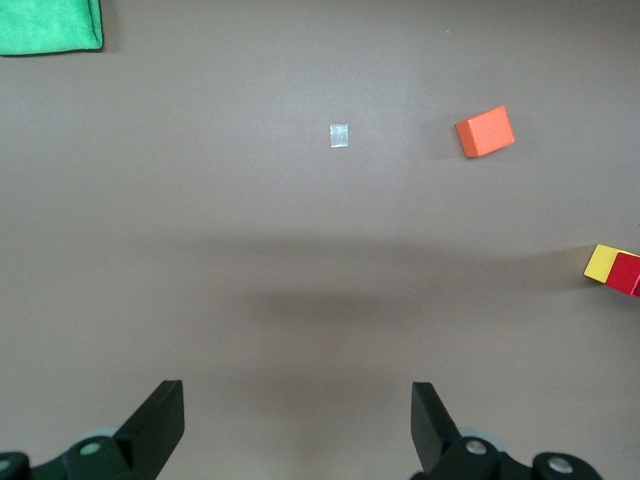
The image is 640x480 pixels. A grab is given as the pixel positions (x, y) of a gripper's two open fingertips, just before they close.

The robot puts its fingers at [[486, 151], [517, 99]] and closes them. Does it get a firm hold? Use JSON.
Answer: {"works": false, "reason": "finger_hits_object"}

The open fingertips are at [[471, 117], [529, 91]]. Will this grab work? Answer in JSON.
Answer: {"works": false, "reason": "finger_hits_object"}

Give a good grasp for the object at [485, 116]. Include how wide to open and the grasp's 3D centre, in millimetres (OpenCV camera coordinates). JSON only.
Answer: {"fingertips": [[481, 162], [487, 101]], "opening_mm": 82, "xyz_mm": [222, -154, 532]}

